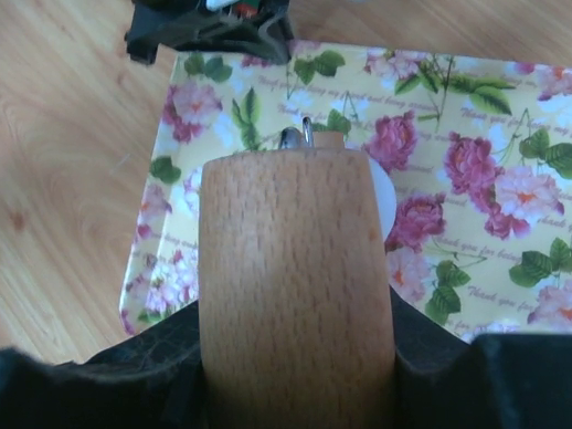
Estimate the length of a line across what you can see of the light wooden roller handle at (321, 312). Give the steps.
True size: about 3.3 cm
Edge pixels: (200, 315), (389, 311)
Size in the image = sqrt((389 - 200)^2 + (315 - 311)^2) = 189 px
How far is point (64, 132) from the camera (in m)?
0.370
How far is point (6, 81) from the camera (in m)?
0.394
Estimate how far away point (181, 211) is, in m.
0.329
